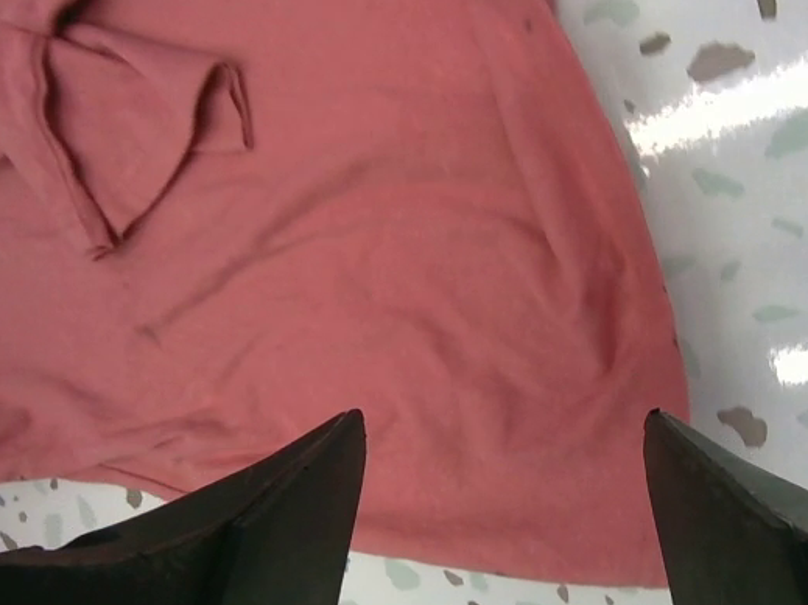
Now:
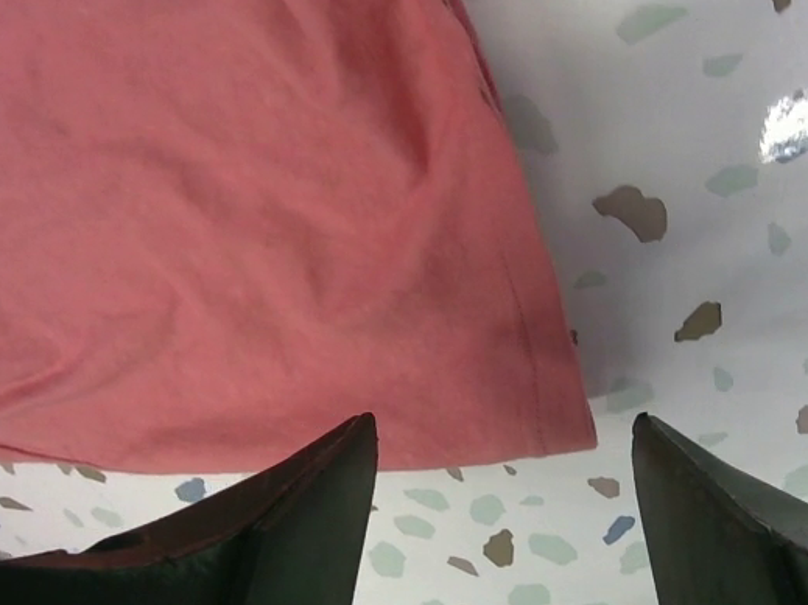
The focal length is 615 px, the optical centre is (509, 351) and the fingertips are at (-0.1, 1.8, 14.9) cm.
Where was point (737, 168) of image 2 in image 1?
out of view
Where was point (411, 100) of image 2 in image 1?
[614, 328]
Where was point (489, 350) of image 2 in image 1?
[627, 500]
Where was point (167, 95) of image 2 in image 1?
[448, 289]
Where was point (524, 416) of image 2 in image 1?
[644, 554]
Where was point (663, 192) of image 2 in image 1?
[767, 416]
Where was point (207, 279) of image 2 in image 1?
[428, 409]
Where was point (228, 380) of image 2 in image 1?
[409, 483]
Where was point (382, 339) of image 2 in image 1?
[544, 477]
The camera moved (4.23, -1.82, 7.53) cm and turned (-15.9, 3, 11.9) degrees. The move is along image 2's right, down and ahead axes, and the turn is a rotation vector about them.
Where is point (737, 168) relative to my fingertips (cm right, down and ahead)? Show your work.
Match in image 1: out of view, so can't triangulate
Depth by eye ~ 14.4 cm
Right of the camera = (x - centre x) * depth / focal length = (737 - 509) * 14.4 / 615 = 5.3 cm
Down from the camera = (y - centre y) * depth / focal length = (168 - 351) * 14.4 / 615 = -4.3 cm
From the fingertips = (right, down, depth) - fingertips = (5.3, -4.3, 14.4) - (-0.1, 1.8, 14.9) = (5.4, -6.1, -0.5) cm
Would closing now pinch that exact spot? no
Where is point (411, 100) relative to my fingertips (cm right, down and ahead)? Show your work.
Match in image 1: (614, 328)
Lens distortion: small
With the camera's turn undone = (614, 328) rotated by (15.9, -3, -11.9) degrees = (560, 133)
Disparity in x = 560 - 411 = 149 px
Pixels from centre = 560 - 509 = 51 px
Depth = (focal length * move right - pixels from centre * move ahead) / disparity = (615 * 4.23 - 51 * 7.53) / 149 = (2601.45 - 384.03) / 149 = 2217.42 / 149 = 14.9 cm
Right of the camera = (x - centre x) * depth / focal length = (411 - 509) * 14.9 / 615 = -2.4 cm
Down from the camera = (y - centre y) * depth / focal length = (100 - 351) * 14.9 / 615 = -6.1 cm
From the fingertips = (right, down, depth) - fingertips = (-2.4, -6.1, 14.9) - (-0.1, 1.8, 14.9) = (-2.3, -7.9, 0.0) cm
Would closing now pinch that exact spot? no
